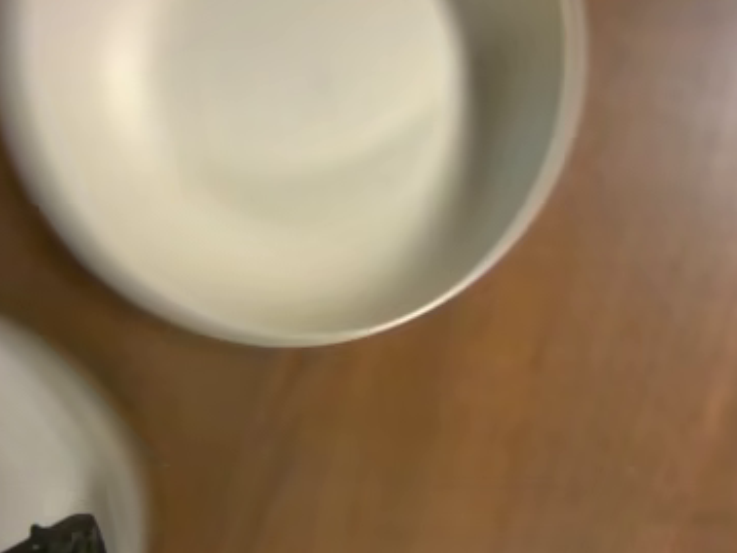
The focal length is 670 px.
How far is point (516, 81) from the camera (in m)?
0.279
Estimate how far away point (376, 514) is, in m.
0.316
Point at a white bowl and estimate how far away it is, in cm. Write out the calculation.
Position in the image: (290, 103)
Opposite edges: (9, 142), (569, 142)
Span in pixels = 569 - 9 = 560 px
Actual span ≈ 24.3 cm
Distance from the camera = focal length × actual span / span in pixels = 670 × 24.3 / 560 = 29.1 cm
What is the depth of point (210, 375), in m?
0.305
